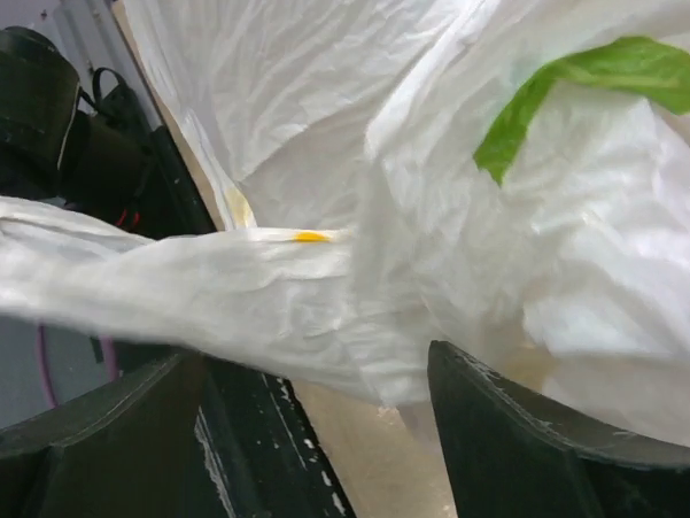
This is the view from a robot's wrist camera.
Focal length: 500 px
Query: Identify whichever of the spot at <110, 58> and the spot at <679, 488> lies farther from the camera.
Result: spot at <110, 58>
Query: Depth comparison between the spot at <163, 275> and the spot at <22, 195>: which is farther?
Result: spot at <22, 195>
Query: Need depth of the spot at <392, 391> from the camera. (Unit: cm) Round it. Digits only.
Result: 14
